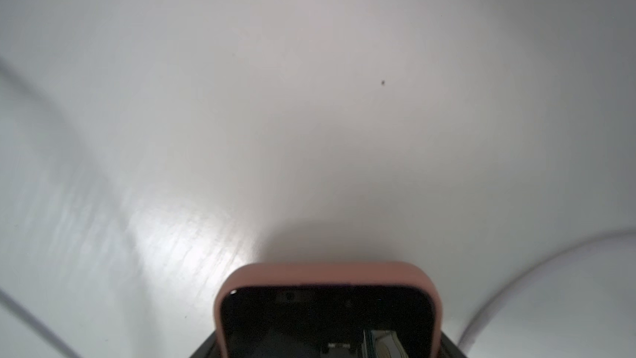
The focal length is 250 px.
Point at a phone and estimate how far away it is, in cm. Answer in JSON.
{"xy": [329, 334], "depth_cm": 8.3}
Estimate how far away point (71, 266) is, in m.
0.101
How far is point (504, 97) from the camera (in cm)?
8.6
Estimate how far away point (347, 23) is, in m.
0.082
